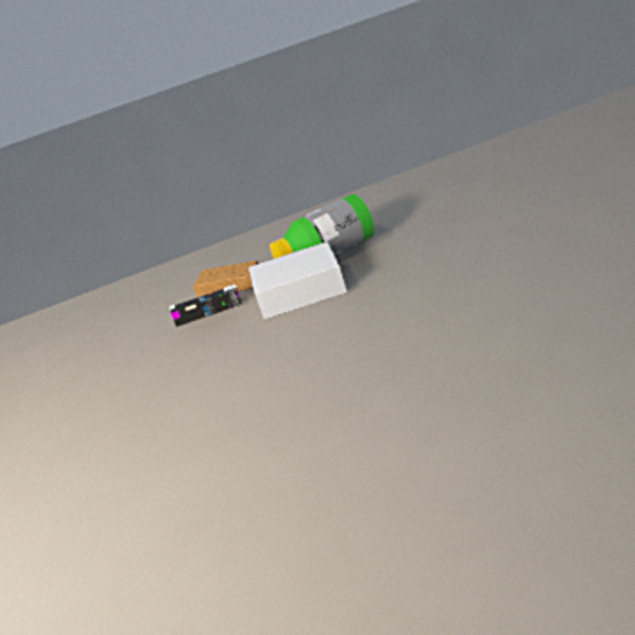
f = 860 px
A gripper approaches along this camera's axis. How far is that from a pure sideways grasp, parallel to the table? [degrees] 28
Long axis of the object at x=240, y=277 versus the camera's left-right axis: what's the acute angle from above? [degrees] 9
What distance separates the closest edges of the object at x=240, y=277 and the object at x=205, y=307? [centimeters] 1.8
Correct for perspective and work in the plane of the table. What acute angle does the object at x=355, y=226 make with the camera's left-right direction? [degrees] 28
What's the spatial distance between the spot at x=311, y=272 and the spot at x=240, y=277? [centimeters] 10.4
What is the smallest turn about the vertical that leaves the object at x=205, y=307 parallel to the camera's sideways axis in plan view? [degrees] 12
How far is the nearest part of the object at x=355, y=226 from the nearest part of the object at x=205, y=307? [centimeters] 5.3
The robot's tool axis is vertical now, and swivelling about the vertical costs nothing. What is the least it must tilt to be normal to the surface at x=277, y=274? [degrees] 1
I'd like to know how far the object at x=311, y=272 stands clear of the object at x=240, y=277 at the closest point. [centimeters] 1.3
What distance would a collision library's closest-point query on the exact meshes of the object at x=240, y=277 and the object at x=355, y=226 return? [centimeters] 2.3
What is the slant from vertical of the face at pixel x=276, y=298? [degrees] 0
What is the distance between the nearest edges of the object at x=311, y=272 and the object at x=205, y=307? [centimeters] 1.8
